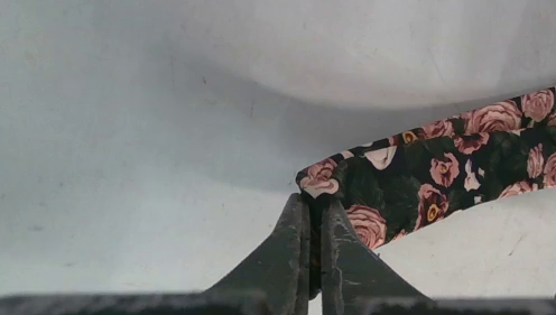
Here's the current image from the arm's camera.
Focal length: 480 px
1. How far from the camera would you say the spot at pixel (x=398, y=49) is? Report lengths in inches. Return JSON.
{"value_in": 7.4}
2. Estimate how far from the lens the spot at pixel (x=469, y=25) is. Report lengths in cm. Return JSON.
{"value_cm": 19.7}
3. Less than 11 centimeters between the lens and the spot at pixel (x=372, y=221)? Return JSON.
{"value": false}
